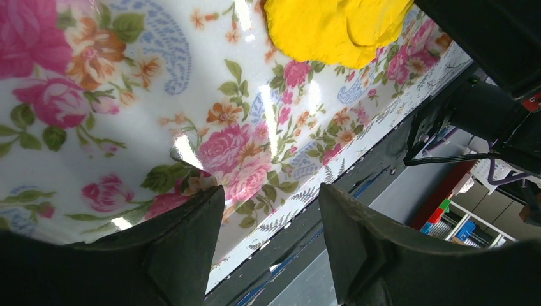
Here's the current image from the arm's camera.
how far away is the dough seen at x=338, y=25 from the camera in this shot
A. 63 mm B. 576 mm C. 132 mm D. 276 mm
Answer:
C
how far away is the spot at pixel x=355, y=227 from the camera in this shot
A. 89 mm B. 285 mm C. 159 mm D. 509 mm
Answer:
A
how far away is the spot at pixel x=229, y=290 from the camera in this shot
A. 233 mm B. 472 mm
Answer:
A
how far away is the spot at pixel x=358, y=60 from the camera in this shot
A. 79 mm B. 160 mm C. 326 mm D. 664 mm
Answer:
B
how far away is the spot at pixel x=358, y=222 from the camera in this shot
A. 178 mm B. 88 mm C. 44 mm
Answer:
B
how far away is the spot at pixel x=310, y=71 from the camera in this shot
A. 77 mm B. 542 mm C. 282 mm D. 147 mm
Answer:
D
